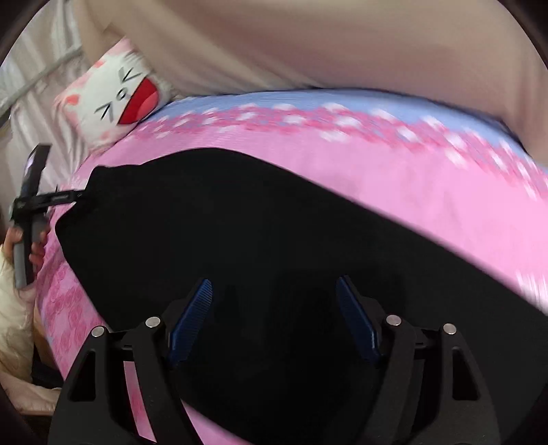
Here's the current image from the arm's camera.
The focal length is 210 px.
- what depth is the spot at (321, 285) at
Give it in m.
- About 0.114 metres
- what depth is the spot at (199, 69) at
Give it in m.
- About 0.362 metres
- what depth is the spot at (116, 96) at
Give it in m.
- About 0.398 metres
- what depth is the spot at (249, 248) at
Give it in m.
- About 0.138 metres
